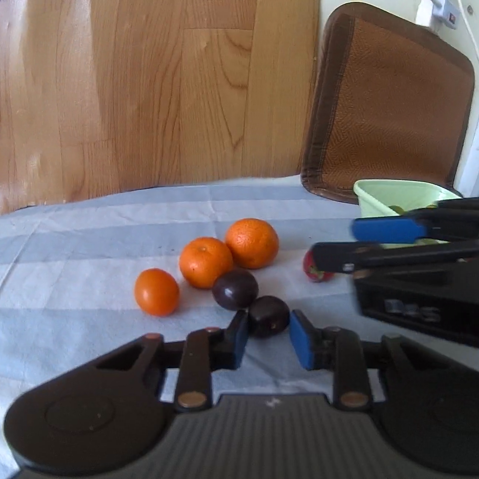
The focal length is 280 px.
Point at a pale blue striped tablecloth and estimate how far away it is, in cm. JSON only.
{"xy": [63, 258], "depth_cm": 19.9}
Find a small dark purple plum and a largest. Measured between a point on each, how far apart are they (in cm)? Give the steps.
Small dark purple plum: at (269, 317), depth ≈ 14.8 cm
Largest: at (252, 242), depth ≈ 19.9 cm
Offset across the image ≈ 4.5 cm
Depth offset = 19.9 − 14.8 = 5.1 cm
Distance = √(offset across the image² + depth offset²) = √(4.5² + 5.1²) = 6.8 cm
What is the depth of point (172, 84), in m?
0.287
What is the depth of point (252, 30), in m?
0.268
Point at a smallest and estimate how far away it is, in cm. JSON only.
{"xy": [156, 292], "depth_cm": 15.6}
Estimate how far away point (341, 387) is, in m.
0.064
